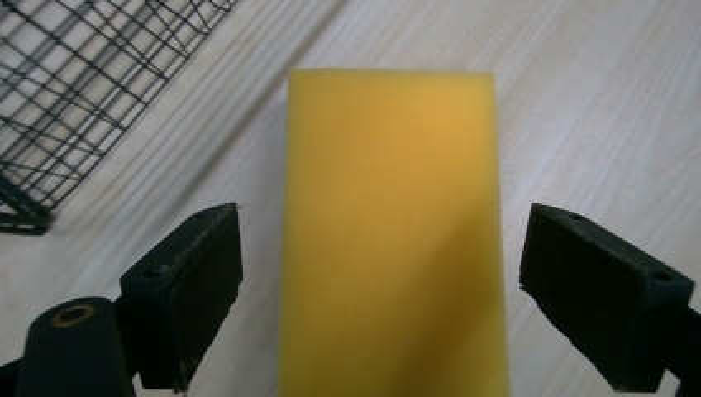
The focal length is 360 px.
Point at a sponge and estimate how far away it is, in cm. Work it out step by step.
Location: (394, 166)
Edges: (283, 233), (500, 233)
Size in the image = 500 - 283 = 217 px
Real size ≈ 6.5 cm
Distance = focal length × real size / size in the image = 360 × 6.5 / 217 = 10.8 cm
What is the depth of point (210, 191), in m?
0.143
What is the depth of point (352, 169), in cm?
11.4
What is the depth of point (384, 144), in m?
0.115
